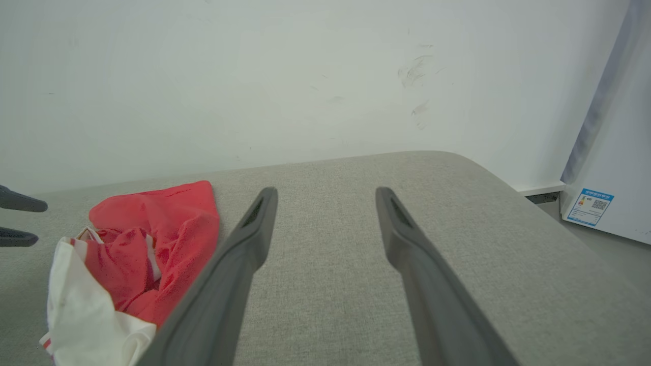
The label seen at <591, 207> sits 653 mm from the camera.
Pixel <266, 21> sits 503 mm from the camera.
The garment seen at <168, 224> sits 243 mm from the camera.
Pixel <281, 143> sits 628 mm from the camera.
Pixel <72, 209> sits 362 mm from the camera.
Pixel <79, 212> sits 351 mm from the camera.
